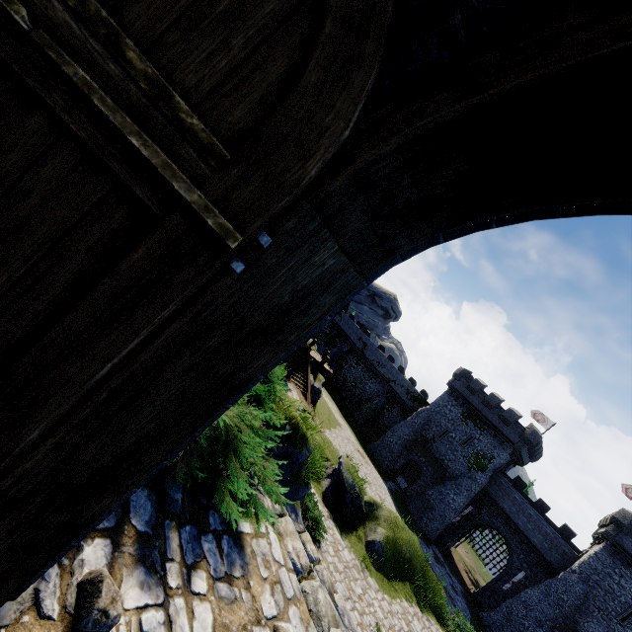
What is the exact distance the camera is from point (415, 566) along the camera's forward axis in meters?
15.8

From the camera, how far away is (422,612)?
1384 centimetres

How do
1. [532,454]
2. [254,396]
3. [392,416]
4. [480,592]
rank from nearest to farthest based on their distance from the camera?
[254,396]
[480,592]
[532,454]
[392,416]

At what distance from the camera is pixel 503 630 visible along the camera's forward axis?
28812 mm

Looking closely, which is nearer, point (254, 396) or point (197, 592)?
point (197, 592)

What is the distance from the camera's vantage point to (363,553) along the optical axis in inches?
521

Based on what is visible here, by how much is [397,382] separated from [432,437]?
35.3 ft

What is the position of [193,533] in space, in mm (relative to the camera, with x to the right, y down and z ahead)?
(-1002, 1775, 2576)

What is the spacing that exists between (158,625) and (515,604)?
42.4 m

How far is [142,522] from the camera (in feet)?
7.06

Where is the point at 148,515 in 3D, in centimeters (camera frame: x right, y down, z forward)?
(-118, 141, 223)

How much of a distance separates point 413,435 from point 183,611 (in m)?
44.6

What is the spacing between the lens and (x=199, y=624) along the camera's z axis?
211 centimetres

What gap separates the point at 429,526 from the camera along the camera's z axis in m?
35.9

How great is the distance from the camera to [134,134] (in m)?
0.60

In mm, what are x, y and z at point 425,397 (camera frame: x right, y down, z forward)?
(17622, 13156, 51031)

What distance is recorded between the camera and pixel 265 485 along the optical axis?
10.8 ft

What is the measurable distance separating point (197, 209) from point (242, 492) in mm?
2696

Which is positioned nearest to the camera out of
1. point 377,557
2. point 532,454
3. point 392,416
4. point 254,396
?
point 254,396

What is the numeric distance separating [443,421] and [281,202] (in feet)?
152

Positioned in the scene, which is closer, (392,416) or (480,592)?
(480,592)

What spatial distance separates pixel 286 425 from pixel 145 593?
643 centimetres

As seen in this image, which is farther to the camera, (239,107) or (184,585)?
(184,585)
